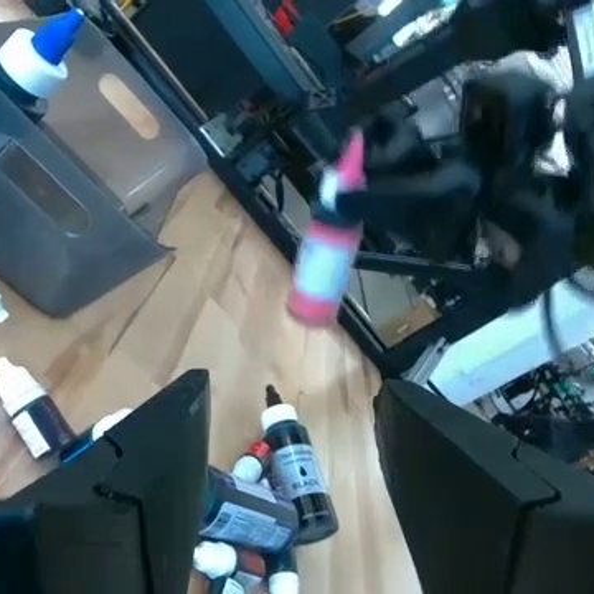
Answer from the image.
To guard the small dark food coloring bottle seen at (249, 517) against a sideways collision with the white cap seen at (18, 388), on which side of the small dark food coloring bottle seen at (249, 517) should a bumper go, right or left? Left.
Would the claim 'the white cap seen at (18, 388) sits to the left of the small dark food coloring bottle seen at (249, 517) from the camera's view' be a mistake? No.
